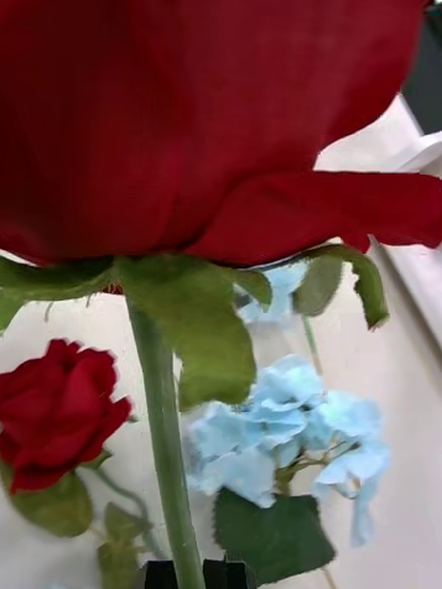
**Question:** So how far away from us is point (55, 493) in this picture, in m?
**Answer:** About 0.297 m

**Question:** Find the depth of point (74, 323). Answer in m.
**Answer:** About 0.359 m

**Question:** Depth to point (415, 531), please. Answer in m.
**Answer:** About 0.516 m

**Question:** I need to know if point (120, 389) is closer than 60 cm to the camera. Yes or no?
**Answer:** Yes

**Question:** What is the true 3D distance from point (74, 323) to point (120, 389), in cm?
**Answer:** About 6.0 cm

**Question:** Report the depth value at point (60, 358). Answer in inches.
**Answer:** About 11.2 in

